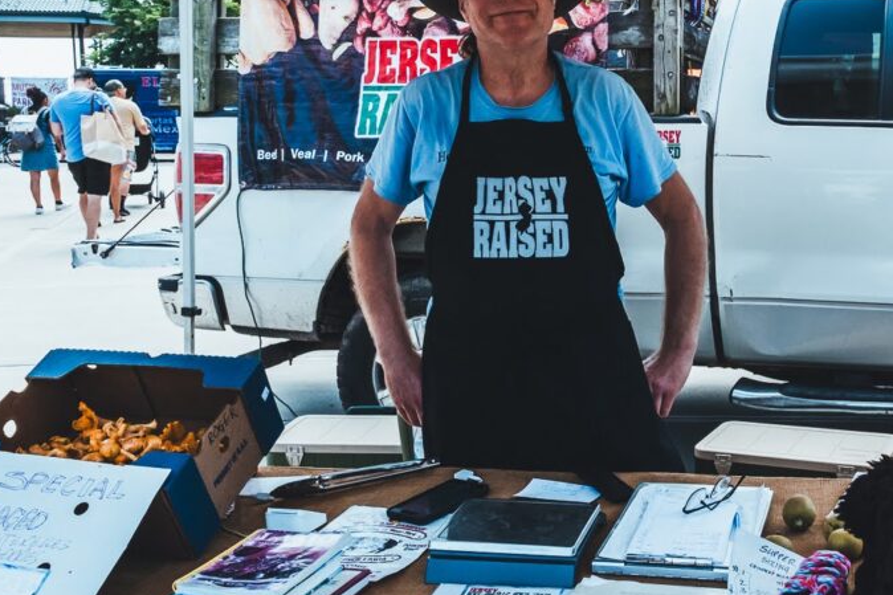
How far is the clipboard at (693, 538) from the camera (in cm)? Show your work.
Edge pixels: (592, 571), (772, 491)
Actual size parallel to the image plane ≈ 30.2 cm
Size in the image = sqrt((772 - 592)^2 + (571 - 491)^2) = 197 px
Focal length ≈ 1130 px
Depth = focal length * actual size / size in the image = 1130 * 30.2 / 197 = 173.2 cm
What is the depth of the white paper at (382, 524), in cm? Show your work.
Edge pixels: (334, 517), (445, 525)
Actual size parallel to the image plane ≈ 19.7 cm
Size in the image = sqrt((445 - 334)^2 + (525 - 517)^2) = 111 px
Depth = focal length * actual size / size in the image = 1130 * 19.7 / 111 = 200.5 cm
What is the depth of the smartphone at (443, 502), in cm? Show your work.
Edge pixels: (397, 522), (482, 479)
Actual size parallel to the image plane ≈ 17.4 cm
Size in the image = sqrt((482 - 397)^2 + (522 - 479)^2) = 95 px
Depth = focal length * actual size / size in the image = 1130 * 17.4 / 95 = 207.0 cm
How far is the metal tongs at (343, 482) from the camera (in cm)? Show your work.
Edge pixels: (268, 493), (438, 463)
Actual size parallel to the image plane ≈ 34.4 cm
Size in the image = sqrt((438 - 268)^2 + (493 - 463)^2) = 173 px
Depth = focal length * actual size / size in the image = 1130 * 34.4 / 173 = 224.7 cm
